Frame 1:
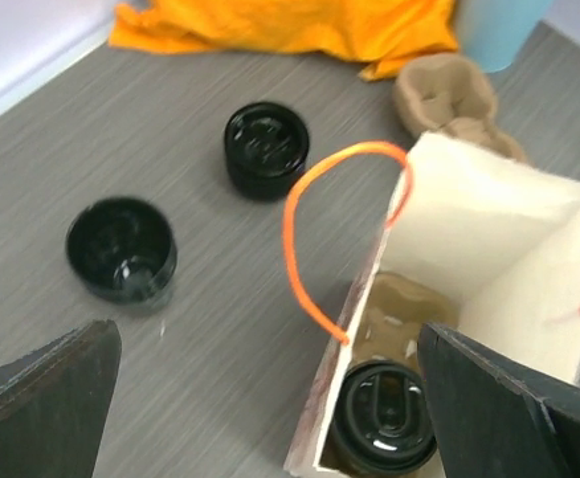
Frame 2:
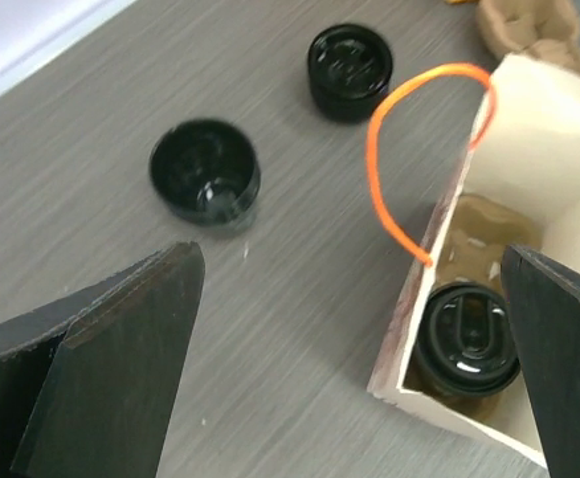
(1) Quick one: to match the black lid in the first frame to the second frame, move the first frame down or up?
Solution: Up
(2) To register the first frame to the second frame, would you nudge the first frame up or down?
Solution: Up
